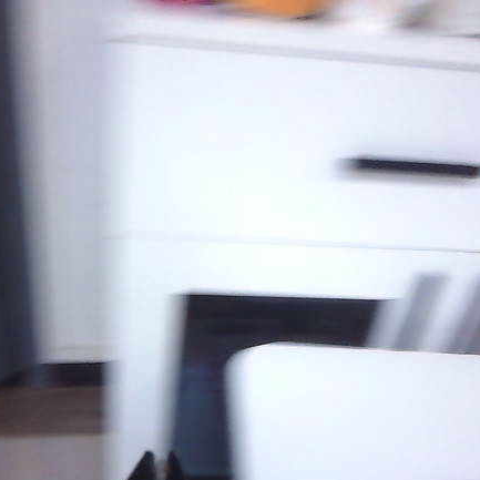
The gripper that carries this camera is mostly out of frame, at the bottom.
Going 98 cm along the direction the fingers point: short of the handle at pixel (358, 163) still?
nope
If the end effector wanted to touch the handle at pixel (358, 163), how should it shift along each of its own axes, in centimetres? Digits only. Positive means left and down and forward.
-15.0, 6.9, 41.2
